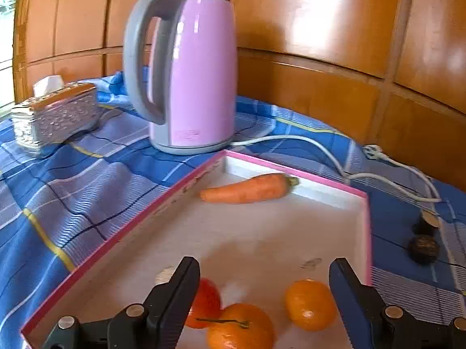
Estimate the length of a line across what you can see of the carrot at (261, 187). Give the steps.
Physical span ~ 11.7 cm
Endpoints: (200, 196), (298, 182)
Span in pixels = sqrt((298 - 200)**2 + (196 - 182)**2) = 99 px
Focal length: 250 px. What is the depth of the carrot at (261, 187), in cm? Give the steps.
Distance = focal length * physical span / span in pixels = 250 * 11.7 / 99 = 29.5 cm
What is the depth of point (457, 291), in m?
0.211
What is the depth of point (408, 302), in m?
0.195
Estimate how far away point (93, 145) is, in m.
0.361
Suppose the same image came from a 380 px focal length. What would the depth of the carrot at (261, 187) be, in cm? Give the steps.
Distance = focal length * physical span / span in pixels = 380 * 11.7 / 99 = 44.9 cm
